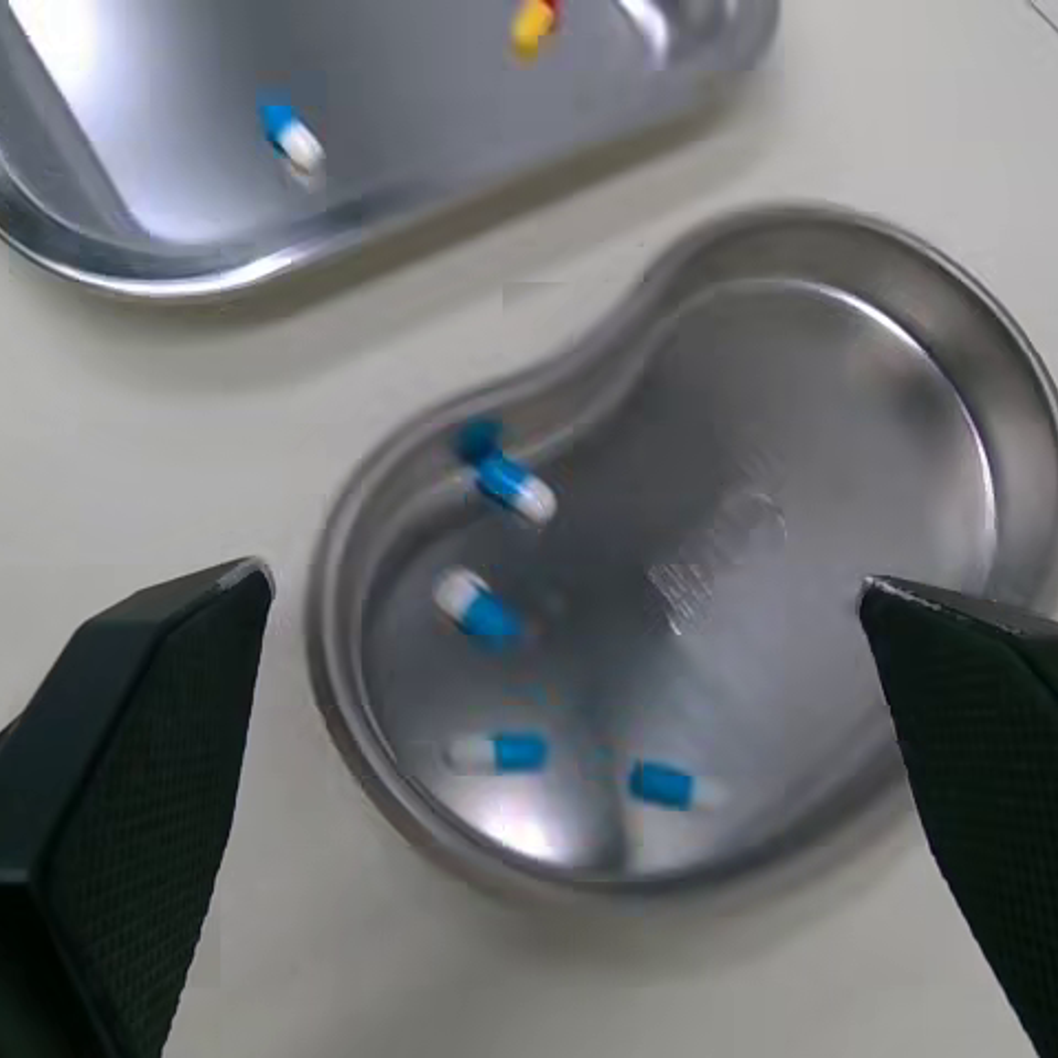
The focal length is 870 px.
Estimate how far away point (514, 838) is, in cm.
16.1
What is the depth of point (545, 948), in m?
0.154
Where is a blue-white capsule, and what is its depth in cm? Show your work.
Pixel: (657, 783)
Opposite edges: (629, 777), (723, 800)
Size in the image = √((723 - 629)² + (800 - 777)²) = 97 px
Actual size ≈ 2.0 cm
Distance from the camera = focal length × actual size / size in the image = 870 × 2.0 / 97 = 17.9 cm
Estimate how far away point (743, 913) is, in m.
0.162
